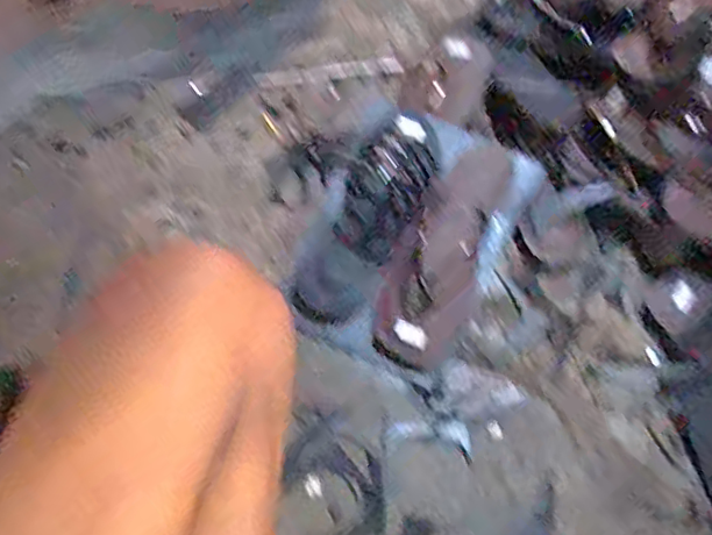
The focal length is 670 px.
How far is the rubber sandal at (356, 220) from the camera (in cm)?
63.3
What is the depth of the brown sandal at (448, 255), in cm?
64.3
